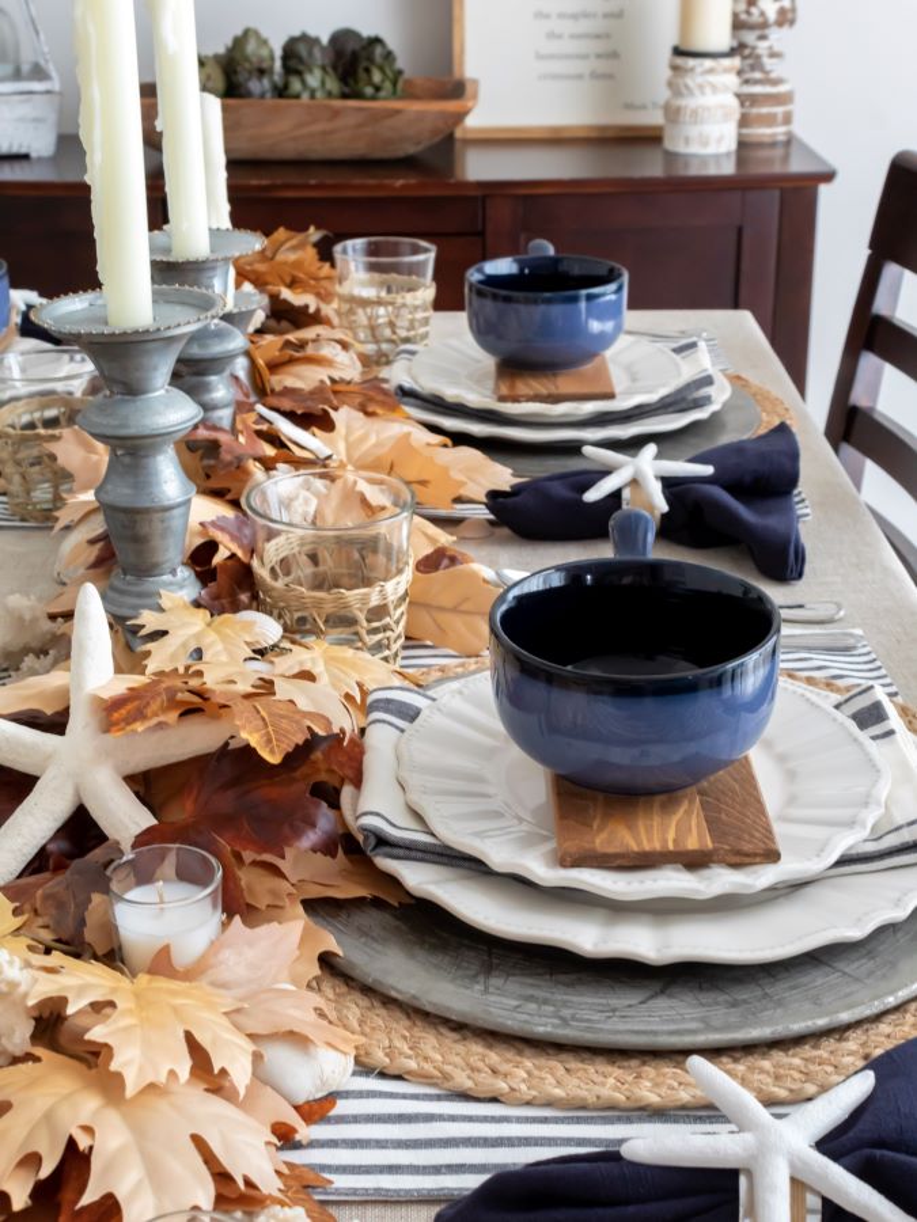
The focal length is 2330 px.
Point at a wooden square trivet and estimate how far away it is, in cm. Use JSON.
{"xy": [667, 823], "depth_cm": 108.2}
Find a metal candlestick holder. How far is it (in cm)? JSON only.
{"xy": [139, 436], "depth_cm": 123.5}
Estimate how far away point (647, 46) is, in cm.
322.7
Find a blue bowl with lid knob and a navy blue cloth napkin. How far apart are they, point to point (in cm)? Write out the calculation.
Blue bowl with lid knob: pixel (635, 667), depth ≈ 117.1 cm
Navy blue cloth napkin: pixel (690, 503), depth ≈ 151.1 cm
Gap across the image ≈ 11.6 cm
Depth gap = 151.1 - 117.1 = 34.0 cm
Straight-line distance = sqrt(gap across the image^2 + depth gap^2) = sqrt(11.6^2 + 34.0^2) = 35.9 cm
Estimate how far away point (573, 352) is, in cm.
172.9
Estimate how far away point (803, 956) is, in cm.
104.2
